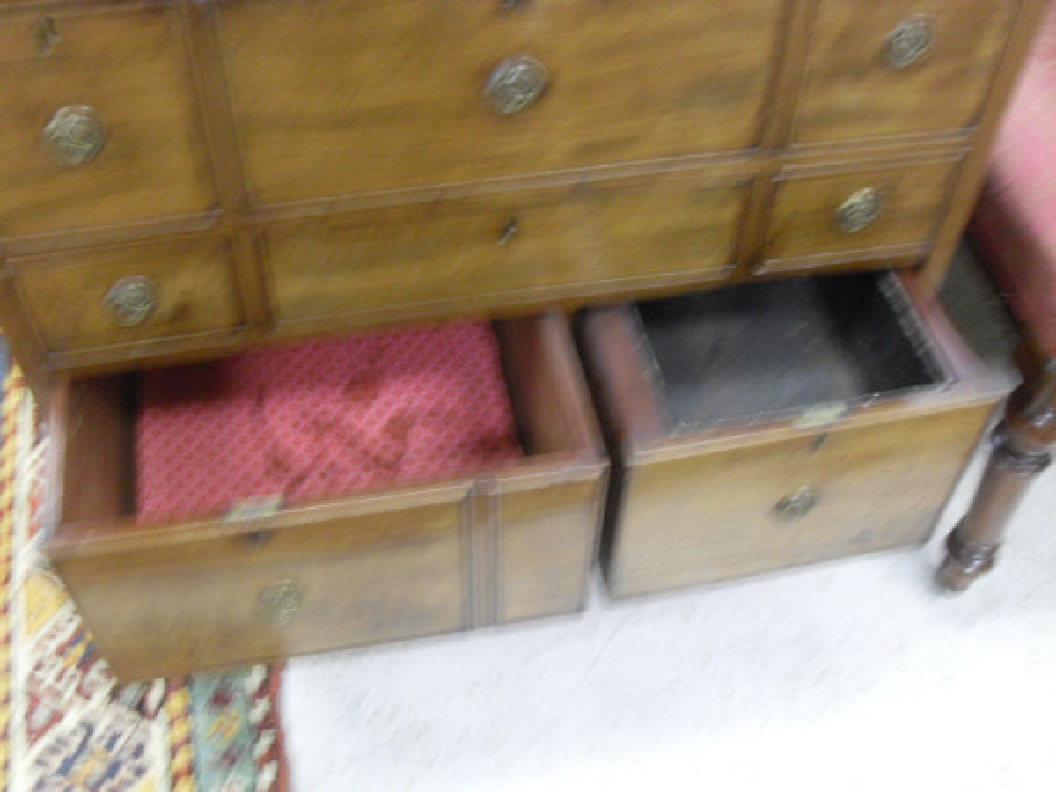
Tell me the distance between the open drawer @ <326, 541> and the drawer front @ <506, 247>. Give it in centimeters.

25.6 centimeters

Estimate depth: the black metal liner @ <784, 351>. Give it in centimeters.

168.3 centimeters

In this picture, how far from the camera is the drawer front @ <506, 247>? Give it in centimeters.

148.5 centimeters

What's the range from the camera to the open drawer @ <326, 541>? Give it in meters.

1.453 meters

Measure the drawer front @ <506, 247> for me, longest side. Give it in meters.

0.353 meters

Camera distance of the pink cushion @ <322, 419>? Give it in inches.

64.7 inches

